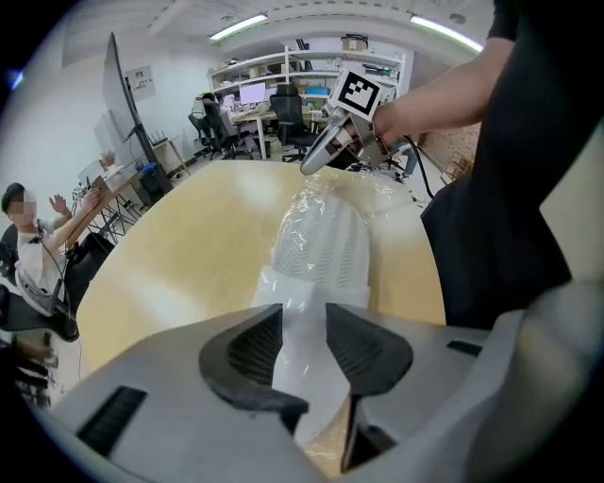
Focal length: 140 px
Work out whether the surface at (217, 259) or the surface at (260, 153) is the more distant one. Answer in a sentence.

As for the surface at (217, 259) and the surface at (260, 153), the farther away is the surface at (260, 153).

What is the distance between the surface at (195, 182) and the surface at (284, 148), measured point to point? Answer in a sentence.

Going straight from the surface at (195, 182) to the surface at (284, 148) covers 2660mm.

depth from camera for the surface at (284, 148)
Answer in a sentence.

From where the picture was taken, the surface at (284, 148) is about 2480mm away.

